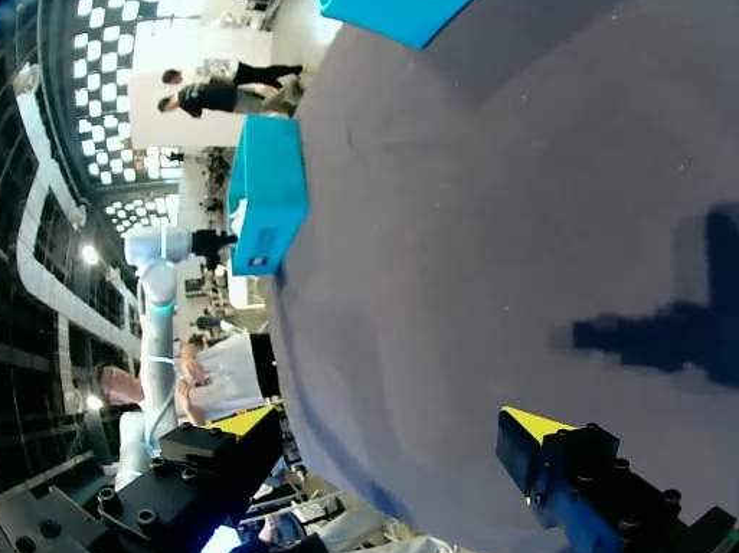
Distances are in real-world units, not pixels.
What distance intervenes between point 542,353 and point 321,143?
0.550m

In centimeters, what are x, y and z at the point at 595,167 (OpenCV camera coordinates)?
(16.3, -8.5, 16.7)

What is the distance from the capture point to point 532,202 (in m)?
0.219

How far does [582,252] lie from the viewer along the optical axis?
18.5 cm

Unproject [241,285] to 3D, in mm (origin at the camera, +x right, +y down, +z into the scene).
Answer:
(-1018, 59, 2256)

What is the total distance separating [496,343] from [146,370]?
0.908 meters

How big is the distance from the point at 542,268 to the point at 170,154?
783.0 cm

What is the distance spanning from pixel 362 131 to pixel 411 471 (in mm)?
524

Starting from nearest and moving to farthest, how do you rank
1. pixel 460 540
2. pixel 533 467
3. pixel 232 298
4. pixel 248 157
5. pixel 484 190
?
pixel 533 467 < pixel 484 190 < pixel 460 540 < pixel 248 157 < pixel 232 298

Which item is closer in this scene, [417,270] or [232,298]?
[417,270]

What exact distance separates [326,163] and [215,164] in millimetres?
7523

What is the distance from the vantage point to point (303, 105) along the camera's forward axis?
0.682m

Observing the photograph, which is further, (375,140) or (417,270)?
(375,140)

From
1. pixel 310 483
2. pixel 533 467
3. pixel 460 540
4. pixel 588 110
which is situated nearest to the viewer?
pixel 533 467

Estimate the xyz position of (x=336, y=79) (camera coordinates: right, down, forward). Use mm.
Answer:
(-73, -399, 518)

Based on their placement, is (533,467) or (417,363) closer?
(533,467)

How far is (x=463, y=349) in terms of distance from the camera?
0.294 m

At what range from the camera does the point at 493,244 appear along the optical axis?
0.257 m

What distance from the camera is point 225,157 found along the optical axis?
6.544 m

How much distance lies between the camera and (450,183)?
0.298m

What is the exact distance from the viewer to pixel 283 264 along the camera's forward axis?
32.85 inches

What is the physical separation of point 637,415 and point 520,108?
0.270 metres

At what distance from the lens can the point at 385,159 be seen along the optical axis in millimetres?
393
